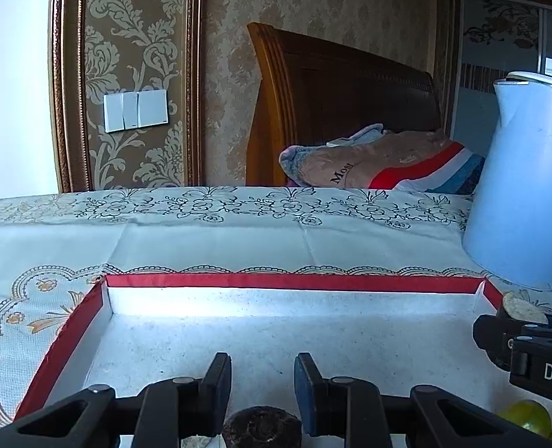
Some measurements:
The distance from the camera to the point at (43, 40) is 63.2 centimetres.
The estimated depth of the point at (161, 371) from the camera is 22.3 centimetres.
The distance from the camera to the point at (173, 202) minus the distance to the point at (3, 248) comes out to 14.7 centimetres.
Relative to the camera, the point at (235, 190) sits at a depth of 57.7 centimetres.
The distance separating the point at (86, 112) and the point at (173, 202) is roughly 43.3 centimetres.
The camera sees the point at (8, 190) at a depth of 69.8 centimetres.
